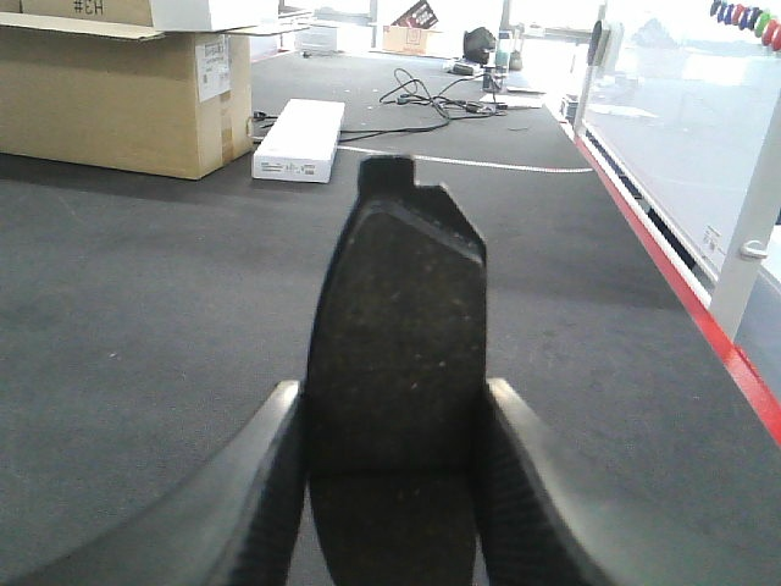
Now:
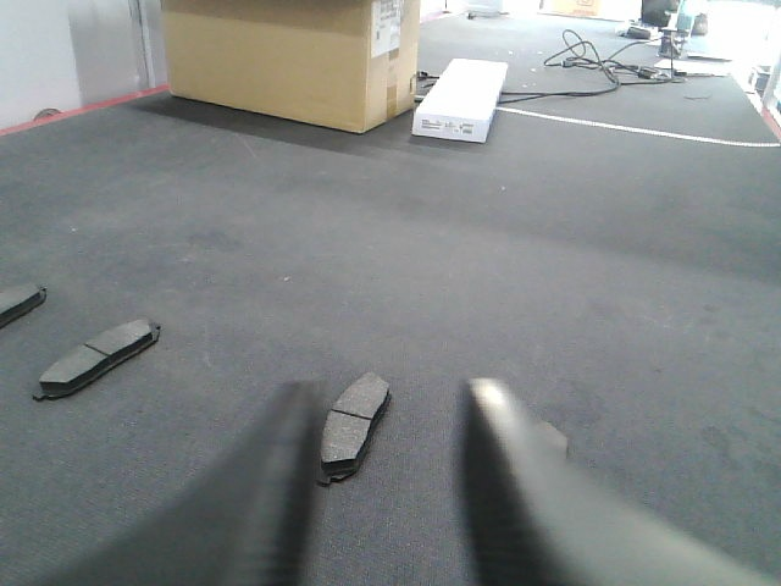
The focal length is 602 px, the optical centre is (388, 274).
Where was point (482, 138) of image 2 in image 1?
[325, 178]
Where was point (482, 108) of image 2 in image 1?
[323, 148]
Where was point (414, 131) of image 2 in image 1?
[254, 174]
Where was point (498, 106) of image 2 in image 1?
[339, 145]
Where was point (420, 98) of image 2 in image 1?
[259, 139]
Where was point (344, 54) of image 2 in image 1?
[169, 98]
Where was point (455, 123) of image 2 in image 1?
[297, 165]
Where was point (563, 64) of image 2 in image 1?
[397, 101]
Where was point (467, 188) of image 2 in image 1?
[313, 232]
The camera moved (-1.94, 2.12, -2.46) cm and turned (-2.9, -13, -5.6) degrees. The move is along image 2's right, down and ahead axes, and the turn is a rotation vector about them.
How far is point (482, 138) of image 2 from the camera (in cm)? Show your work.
Match in image 1: (325, 178)
Lens distortion: small
With the camera's turn undone = (325, 178) rotated by (2.9, 13, 5.6) degrees = (473, 147)
Parallax in x = 473 − 482 = -9 px, too small to triangulate
Depth by eye ≈ 111.3 cm
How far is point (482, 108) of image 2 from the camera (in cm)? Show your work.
Match in image 1: (323, 148)
Lens distortion: small
With the camera's turn undone = (323, 148) rotated by (2.9, 13, 5.6) degrees = (474, 116)
Parallax in x = 474 − 482 = -8 px, too small to triangulate
Depth by eye ≈ 115.7 cm
